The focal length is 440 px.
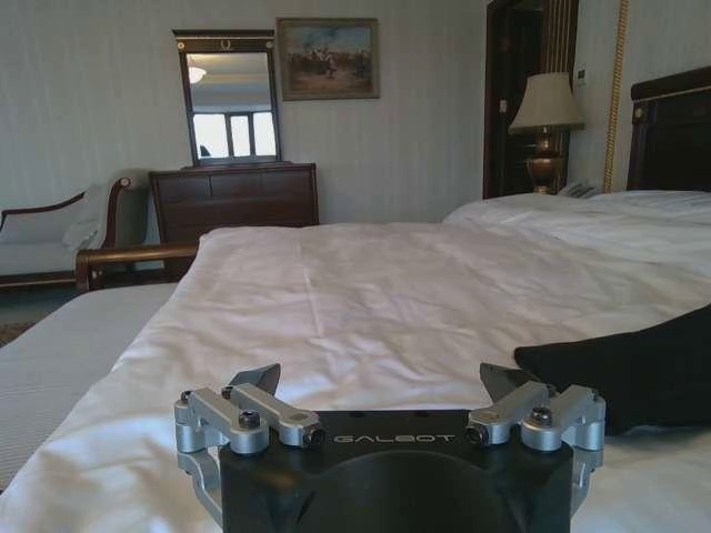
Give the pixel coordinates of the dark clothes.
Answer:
(633, 368)

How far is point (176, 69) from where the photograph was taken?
10.796 feet

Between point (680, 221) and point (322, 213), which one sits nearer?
point (680, 221)

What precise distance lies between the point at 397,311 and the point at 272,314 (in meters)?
0.210

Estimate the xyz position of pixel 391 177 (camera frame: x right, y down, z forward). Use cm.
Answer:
(29.4, -83.5, 383.3)

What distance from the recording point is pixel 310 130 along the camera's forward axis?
11.833 feet

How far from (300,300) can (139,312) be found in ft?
2.563

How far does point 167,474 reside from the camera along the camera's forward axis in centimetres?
37.8

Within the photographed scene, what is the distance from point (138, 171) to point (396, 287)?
2.640 metres

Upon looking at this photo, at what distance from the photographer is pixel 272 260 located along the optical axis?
113.6 cm

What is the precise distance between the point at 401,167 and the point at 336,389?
138.97 inches

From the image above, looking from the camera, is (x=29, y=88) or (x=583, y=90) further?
(x=29, y=88)

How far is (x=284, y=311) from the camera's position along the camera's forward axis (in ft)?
2.422

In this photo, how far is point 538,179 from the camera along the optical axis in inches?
107.23

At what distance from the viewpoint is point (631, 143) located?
7.483ft

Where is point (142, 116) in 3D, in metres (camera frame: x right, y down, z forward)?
(-1.641, -1.196, 3.320)

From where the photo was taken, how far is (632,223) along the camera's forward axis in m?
1.101

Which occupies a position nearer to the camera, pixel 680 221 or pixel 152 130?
pixel 680 221
